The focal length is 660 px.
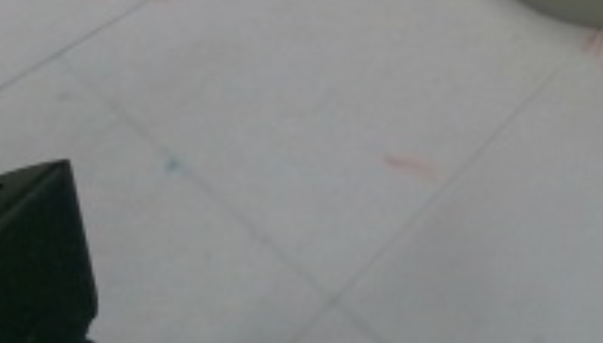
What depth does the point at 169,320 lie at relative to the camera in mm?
138

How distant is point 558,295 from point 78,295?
0.11 metres

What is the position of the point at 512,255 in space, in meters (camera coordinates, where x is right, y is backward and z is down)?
(0.051, -0.154, 0.020)

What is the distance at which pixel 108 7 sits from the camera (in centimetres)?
18.3

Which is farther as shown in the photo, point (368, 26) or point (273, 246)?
point (368, 26)

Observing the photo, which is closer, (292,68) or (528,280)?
(528,280)

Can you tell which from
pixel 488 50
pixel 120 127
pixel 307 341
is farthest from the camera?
pixel 488 50

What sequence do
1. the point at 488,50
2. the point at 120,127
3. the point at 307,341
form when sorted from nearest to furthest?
1. the point at 307,341
2. the point at 120,127
3. the point at 488,50

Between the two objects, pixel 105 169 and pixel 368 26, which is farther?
pixel 368 26

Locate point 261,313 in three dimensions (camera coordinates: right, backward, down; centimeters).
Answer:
(-0.8, -14.1, 3.0)

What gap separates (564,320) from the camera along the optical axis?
146 mm

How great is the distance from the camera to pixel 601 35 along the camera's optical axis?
196mm

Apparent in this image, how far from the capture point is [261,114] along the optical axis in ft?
0.55

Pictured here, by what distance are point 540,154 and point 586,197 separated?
0.64 inches

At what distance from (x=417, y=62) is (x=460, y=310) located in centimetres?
7.2

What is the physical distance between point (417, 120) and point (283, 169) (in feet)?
0.13

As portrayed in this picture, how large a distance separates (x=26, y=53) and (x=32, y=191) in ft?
0.34

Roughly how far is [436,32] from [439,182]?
0.05m

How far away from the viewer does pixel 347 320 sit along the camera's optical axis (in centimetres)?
14.2

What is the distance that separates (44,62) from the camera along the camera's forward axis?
0.17 metres

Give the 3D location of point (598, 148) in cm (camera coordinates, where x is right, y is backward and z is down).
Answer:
(8.1, -17.3, -0.6)

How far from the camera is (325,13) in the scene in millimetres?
189

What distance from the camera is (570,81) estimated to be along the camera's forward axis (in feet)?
0.61
